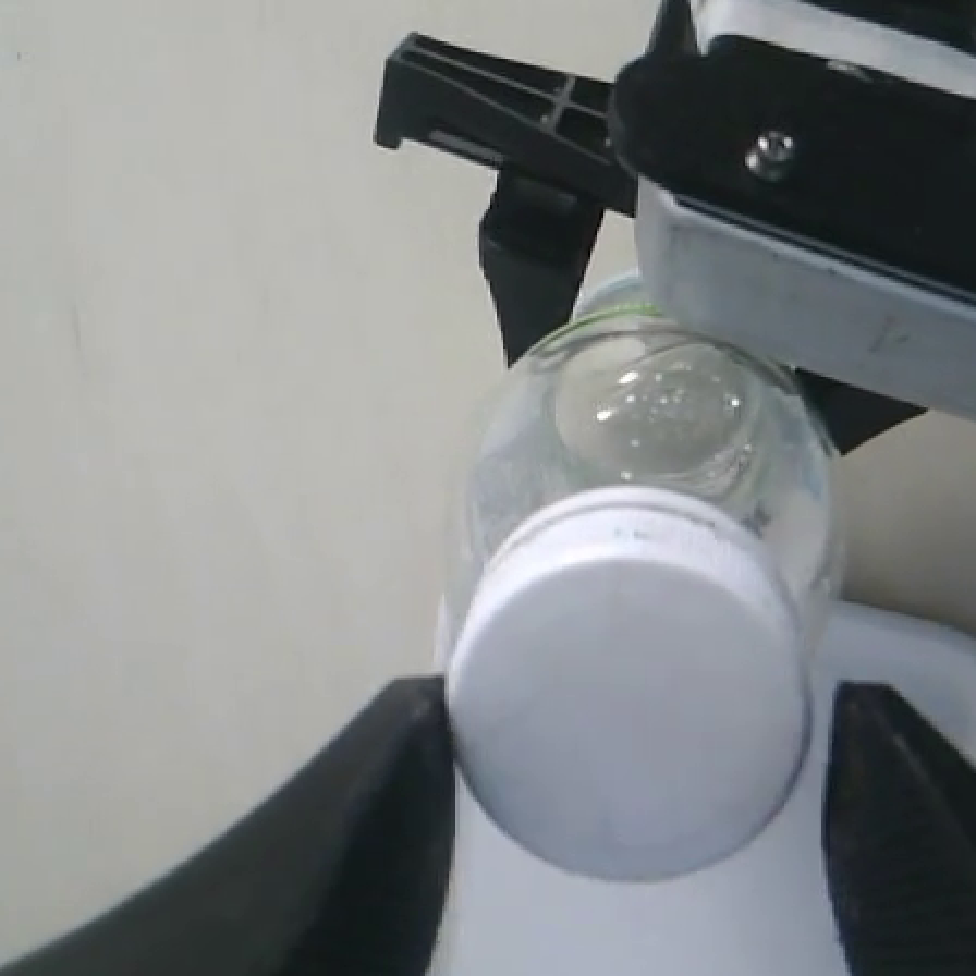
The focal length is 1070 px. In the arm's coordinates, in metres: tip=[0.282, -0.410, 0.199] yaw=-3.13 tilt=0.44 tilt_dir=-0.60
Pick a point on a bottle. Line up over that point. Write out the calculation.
Bottle: pixel (648, 576)
Where the gripper would land: (655, 761)
Gap right in the image ≈ 0.002 m
Gap up in the image ≈ 0.023 m
Image right, in the arm's axes = (cos(yaw), sin(yaw)) = (cos(-3.13), sin(-3.13)) = (-1.000, -0.012)
Image up, in the arm's axes = (-sin(yaw), cos(yaw)) = (0.012, -1.000)
Move = gap right * image right + gap up * image up = 0.002 * (-1.000, -0.012) + 0.023 * (0.012, -1.000) = (-0.002, -0.023) m
New position = tip + move = (0.282, -0.410) + (-0.002, -0.023) = (0.280, -0.433) m
Length of the move = sqrt((-0.002)^2 + (-0.023)^2) = 0.023 m
Lined up before the move (within 0.02 m)? 0.023 >= 0.02, so no
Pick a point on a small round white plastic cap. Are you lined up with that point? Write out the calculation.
Small round white plastic cap: pixel (628, 691)
Where the gripper would land: (655, 761)
Gap right in the image ≈ 0.000 m
Gap up in the image ≈ 0.011 m
Image right, in the arm's axes = (cos(yaw), sin(yaw)) = (cos(-3.13), sin(-3.13)) = (-1.000, -0.012)
Image up, in the arm's axes = (-sin(yaw), cos(yaw)) = (0.012, -1.000)
Move = gap right * image right + gap up * image up = 0.000 * (-1.000, -0.012) + 0.011 * (0.012, -1.000) = (0.000, -0.011) m
New position = tip + move = (0.282, -0.410) + (0.000, -0.011) = (0.282, -0.421) m
Length of the move = sqrt(0.000^2 + (-0.011)^2) = 0.011 m
Lined up (within 0.02 m)? 0.011 < 0.02, so yes
